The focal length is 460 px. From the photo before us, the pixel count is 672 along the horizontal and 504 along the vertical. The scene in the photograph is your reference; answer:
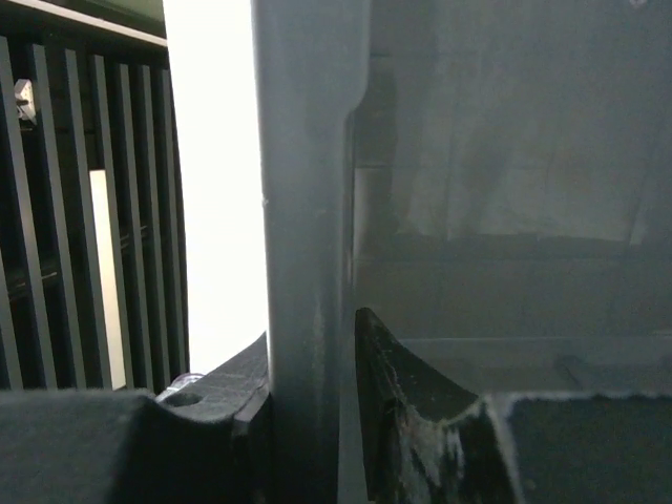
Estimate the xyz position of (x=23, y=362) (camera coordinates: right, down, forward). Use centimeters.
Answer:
(-135.1, 47.9, 192.6)

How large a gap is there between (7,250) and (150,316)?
34.67 inches

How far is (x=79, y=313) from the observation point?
2164 millimetres

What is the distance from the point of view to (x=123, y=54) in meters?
2.134

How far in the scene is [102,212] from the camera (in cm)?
216.0

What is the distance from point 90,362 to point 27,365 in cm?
31.8

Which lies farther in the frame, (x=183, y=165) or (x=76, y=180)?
(x=76, y=180)

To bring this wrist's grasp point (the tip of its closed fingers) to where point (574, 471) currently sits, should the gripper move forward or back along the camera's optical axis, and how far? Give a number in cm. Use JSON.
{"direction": "back", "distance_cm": 11.9}

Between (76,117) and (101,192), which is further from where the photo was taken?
(101,192)

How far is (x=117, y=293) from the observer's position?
7.435 ft

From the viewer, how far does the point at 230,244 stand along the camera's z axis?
3.407 ft

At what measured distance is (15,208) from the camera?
5.891 ft

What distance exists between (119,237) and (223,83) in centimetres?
167.1

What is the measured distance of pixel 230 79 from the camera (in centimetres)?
94.1

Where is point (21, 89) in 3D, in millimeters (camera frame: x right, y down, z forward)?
(-1248, -644, 1777)

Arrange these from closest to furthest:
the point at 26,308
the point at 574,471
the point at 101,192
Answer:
the point at 574,471
the point at 26,308
the point at 101,192

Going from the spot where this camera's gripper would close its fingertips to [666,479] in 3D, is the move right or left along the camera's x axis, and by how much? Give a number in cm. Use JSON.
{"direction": "right", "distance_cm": 2.4}

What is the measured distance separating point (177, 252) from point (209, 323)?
1.645 metres

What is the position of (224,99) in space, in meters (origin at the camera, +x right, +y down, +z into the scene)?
(-0.237, -0.323, 0.959)

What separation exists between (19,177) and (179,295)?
1.105m

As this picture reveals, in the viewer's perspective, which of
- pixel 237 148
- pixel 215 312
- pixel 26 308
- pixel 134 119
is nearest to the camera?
pixel 237 148

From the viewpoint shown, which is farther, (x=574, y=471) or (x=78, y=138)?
(x=78, y=138)

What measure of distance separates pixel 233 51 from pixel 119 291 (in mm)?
1742

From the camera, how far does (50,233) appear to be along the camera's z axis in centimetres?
198.0

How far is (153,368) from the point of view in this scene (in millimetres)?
2602

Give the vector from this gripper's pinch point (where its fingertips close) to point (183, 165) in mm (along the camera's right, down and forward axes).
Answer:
(-349, -219, 890)

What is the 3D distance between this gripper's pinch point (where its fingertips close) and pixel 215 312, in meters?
1.003
